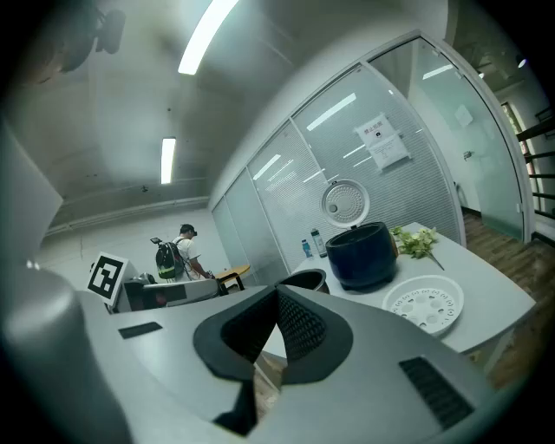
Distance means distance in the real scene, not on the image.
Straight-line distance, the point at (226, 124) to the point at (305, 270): 2.96 metres.
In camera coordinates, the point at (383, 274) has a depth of 0.37 metres.
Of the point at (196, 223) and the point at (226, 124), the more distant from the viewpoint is the point at (196, 223).
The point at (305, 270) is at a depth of 0.55 metres.
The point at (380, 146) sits 0.90 metres from the camera.
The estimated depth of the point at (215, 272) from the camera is 3.23 metres.
